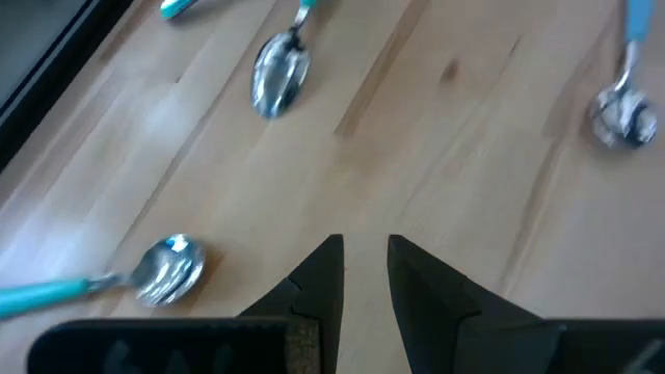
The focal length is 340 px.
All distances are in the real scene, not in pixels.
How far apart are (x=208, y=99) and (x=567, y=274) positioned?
0.802 feet

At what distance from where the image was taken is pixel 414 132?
0.659ft

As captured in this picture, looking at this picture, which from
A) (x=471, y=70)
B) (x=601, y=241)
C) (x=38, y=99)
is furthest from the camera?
(x=38, y=99)

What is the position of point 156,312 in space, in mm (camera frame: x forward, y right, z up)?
(203, -109, -74)

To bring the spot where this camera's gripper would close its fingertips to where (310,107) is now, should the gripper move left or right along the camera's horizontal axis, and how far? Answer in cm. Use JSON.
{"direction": "left", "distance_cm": 2.7}

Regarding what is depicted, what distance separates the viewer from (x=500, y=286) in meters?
0.17

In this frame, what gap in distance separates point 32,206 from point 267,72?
0.20 m

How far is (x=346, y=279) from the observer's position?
0.18m

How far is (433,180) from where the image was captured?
0.19m

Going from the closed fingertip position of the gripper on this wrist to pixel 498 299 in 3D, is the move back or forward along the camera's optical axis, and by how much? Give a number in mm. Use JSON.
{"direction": "back", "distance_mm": 45}

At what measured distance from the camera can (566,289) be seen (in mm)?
161

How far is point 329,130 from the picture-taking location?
21.3cm

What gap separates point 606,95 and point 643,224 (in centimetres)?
7.2

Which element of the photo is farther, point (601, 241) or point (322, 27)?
point (322, 27)

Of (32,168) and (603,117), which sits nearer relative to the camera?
(603,117)

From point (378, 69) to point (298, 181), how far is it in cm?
9.0

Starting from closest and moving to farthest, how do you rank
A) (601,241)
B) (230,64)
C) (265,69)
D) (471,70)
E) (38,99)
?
(601,241) → (471,70) → (265,69) → (230,64) → (38,99)

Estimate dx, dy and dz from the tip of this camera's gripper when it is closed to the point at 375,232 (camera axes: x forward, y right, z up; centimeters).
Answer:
(7.9, 1.2, -0.4)

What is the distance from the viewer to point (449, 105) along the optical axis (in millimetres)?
201

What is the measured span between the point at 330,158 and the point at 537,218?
11.8cm

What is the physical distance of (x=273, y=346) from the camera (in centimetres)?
3.6

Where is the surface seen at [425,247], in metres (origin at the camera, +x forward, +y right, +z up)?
(0.181, 0.048, -0.031)

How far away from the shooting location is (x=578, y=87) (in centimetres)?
18.8

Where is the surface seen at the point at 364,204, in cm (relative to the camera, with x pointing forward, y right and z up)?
(19.5, 1.7, -0.8)

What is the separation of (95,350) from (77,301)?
236mm

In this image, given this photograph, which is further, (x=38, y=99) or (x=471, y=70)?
(x=38, y=99)

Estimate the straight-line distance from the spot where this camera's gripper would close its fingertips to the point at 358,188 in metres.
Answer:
0.09
